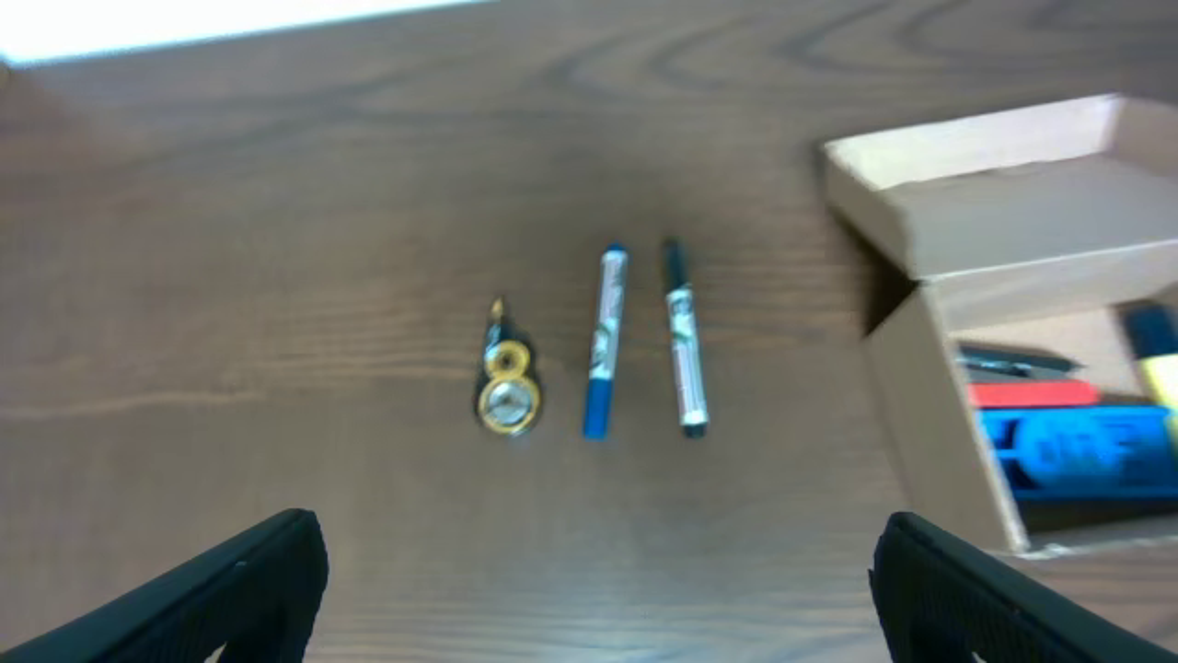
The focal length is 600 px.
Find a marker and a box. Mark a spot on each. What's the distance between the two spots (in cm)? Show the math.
Marker: pixel (681, 306), depth ≈ 40.8 cm
Box: pixel (1013, 203), depth ≈ 36.9 cm
Offset in the image plane ≈ 21.1 cm
Depth offset = 40.8 - 36.9 = 3.9 cm
Distance = sqrt(offset in the image plane^2 + depth offset^2) = sqrt(21.1^2 + 3.9^2) = 21.5 cm
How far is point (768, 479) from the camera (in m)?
0.382
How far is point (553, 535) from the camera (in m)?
0.385
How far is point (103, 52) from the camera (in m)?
0.562
